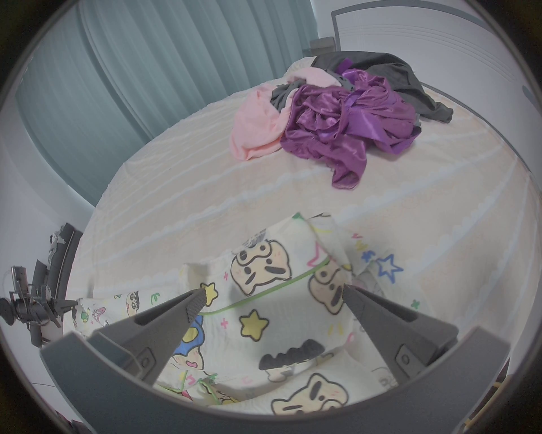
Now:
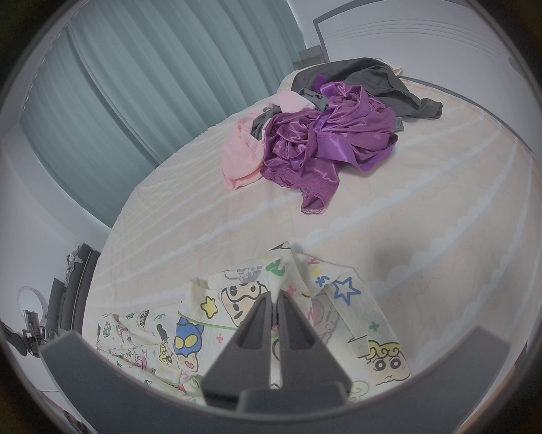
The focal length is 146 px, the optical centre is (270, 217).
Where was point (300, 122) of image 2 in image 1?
[332, 95]
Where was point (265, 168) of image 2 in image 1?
[285, 139]
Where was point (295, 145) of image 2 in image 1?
[324, 118]
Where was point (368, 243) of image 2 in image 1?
[403, 222]
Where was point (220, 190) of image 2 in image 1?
[228, 160]
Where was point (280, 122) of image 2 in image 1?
[309, 93]
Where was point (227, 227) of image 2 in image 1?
[240, 198]
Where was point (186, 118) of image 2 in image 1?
[184, 93]
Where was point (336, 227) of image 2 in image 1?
[370, 204]
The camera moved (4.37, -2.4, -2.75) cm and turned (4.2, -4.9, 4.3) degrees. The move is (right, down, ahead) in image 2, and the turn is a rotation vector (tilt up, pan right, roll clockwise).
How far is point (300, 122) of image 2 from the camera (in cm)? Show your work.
Same point in image 1: (332, 95)
Lens distortion: too large to triangulate
Depth by eye ≈ 19.6 cm
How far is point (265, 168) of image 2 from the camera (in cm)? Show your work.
Same point in image 1: (285, 139)
Lens distortion: too large to triangulate
Depth by eye ≈ 25.0 cm
